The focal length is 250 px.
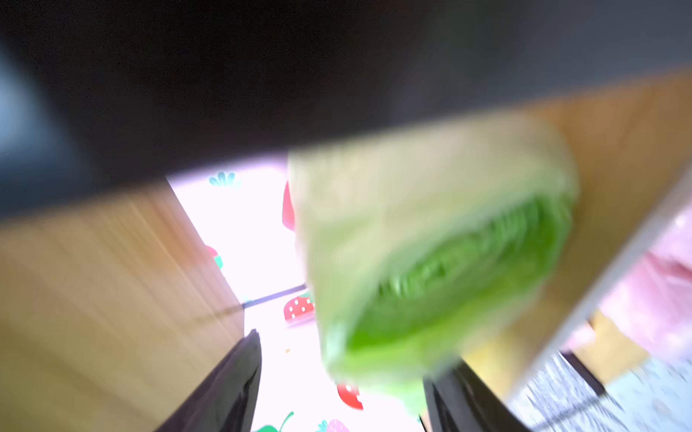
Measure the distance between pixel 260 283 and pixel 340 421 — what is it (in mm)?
412

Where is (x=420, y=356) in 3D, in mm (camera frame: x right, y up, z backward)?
(20, -35, -69)

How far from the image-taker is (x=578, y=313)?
0.070 metres

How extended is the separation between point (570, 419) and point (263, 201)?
19.40 inches

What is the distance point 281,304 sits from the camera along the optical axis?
29.01 inches

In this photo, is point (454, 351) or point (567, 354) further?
point (567, 354)

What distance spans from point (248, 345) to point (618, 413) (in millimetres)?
347

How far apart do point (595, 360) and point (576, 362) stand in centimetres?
2.0

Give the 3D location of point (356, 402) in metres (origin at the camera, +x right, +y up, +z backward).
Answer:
(0.027, -0.483, -0.712)

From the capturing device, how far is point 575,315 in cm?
7.0

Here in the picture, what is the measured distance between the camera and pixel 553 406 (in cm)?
31.4

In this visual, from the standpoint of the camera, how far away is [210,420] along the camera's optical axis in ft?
0.200

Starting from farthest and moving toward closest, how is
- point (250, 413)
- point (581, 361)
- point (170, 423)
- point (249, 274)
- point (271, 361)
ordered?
point (271, 361) → point (249, 274) → point (581, 361) → point (250, 413) → point (170, 423)

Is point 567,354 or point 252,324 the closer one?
point 567,354

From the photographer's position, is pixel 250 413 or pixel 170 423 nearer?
pixel 170 423

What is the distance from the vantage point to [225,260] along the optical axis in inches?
20.76

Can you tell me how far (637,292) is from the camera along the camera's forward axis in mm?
146

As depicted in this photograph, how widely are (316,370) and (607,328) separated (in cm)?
71.2

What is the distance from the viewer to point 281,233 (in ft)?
1.725

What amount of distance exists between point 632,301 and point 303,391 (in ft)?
2.543

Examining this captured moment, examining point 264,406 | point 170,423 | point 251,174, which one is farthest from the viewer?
point 264,406

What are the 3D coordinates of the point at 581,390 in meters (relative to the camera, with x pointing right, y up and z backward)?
(0.244, -0.168, -0.272)

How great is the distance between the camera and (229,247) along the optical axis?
0.506 meters
